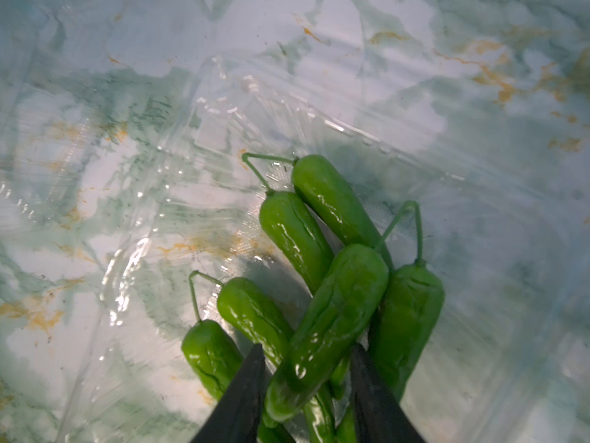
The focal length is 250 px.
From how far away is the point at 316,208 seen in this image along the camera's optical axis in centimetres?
12.0

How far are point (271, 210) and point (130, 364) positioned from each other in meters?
0.140

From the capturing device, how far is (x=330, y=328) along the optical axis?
0.094 m

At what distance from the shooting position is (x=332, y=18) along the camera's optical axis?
133mm

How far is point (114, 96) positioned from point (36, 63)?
0.067 metres

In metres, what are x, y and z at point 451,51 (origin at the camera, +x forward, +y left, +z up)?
(0.122, -0.079, 0.080)

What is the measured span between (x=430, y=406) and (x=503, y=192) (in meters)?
0.108

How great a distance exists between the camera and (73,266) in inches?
6.70

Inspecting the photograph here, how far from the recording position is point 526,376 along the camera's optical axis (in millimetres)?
120

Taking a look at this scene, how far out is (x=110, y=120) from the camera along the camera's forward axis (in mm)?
161

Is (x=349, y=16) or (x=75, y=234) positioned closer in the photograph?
(x=349, y=16)

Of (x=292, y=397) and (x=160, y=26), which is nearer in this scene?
(x=292, y=397)

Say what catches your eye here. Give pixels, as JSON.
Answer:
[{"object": "open clear container", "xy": [224, 114]}]

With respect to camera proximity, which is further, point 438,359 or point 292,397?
point 438,359

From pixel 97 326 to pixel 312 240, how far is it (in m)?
0.159

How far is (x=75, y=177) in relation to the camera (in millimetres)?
168

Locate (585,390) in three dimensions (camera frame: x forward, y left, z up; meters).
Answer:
(0.116, -0.137, -0.075)

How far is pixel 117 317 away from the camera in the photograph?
165mm
